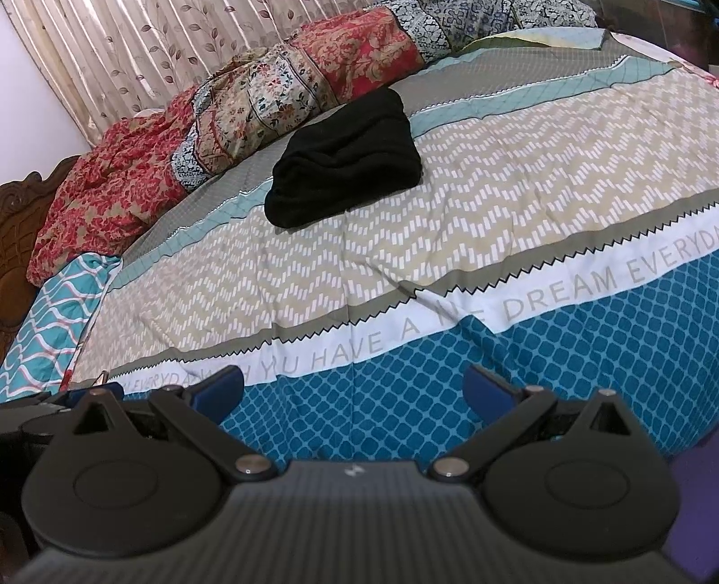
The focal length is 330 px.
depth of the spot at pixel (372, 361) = 25 cm.
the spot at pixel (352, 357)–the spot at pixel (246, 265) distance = 23 cm.
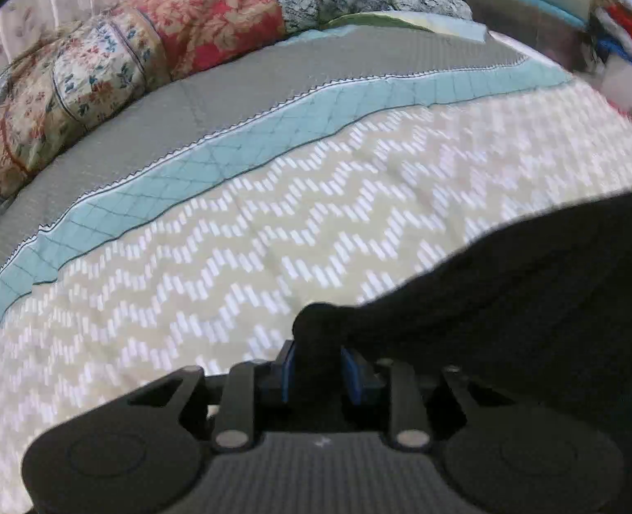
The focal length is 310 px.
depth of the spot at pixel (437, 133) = 24 cm.
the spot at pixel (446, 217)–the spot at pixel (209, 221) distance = 17 cm.
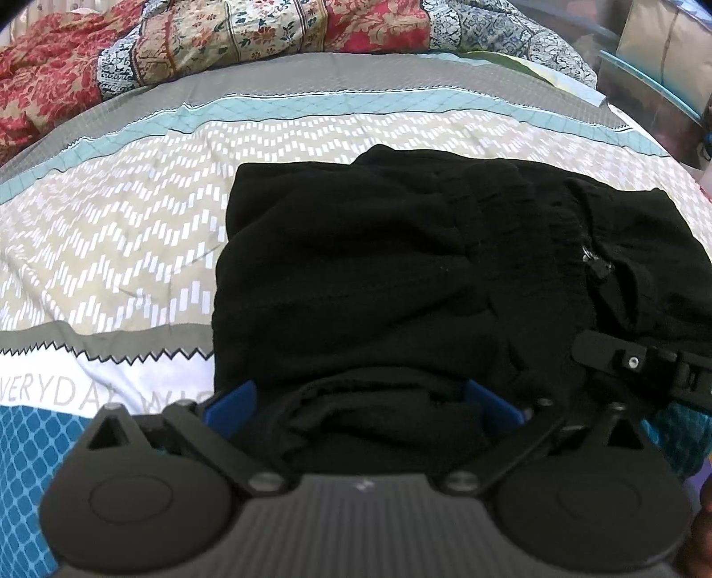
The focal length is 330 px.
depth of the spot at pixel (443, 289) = 14 cm.
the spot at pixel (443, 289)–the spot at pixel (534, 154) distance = 25 cm.
